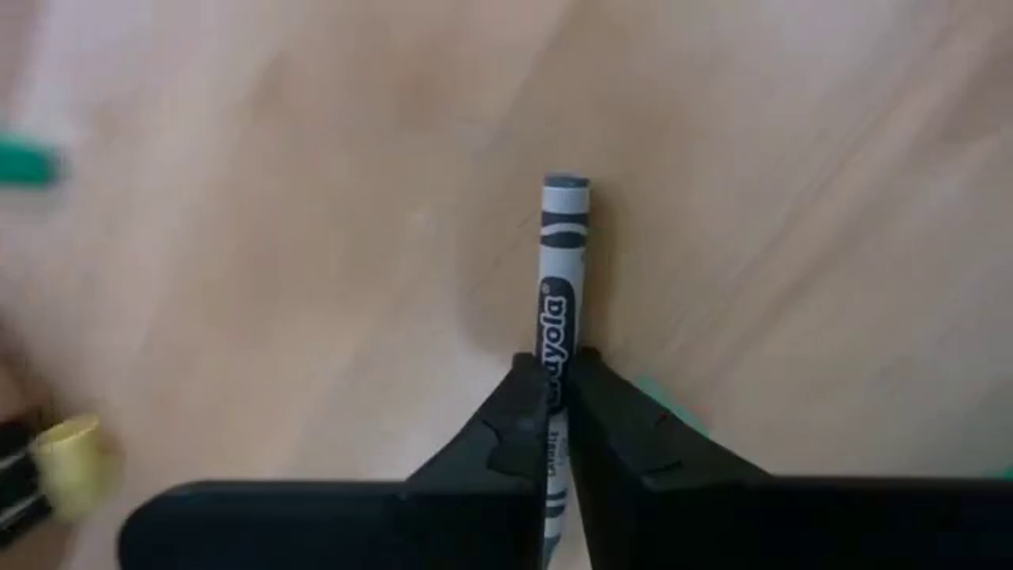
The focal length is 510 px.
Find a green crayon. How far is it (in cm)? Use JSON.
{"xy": [24, 159], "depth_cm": 10.3}
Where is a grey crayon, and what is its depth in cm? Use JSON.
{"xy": [565, 262], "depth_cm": 9.2}
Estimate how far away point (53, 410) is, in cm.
12.5
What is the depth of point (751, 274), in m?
0.096
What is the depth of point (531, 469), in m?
0.061
